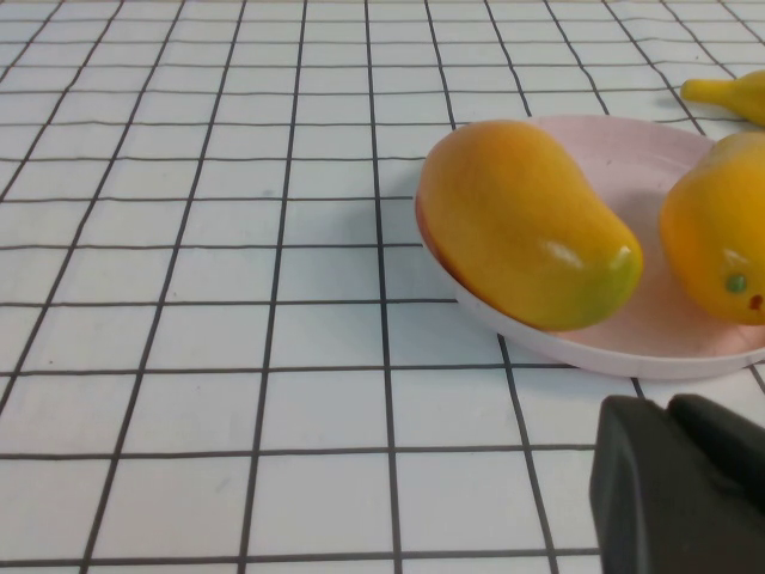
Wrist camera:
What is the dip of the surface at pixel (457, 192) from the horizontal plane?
60°

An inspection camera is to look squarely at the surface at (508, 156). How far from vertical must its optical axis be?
14°

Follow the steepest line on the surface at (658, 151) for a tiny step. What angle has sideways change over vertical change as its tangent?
39°

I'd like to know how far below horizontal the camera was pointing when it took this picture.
41°

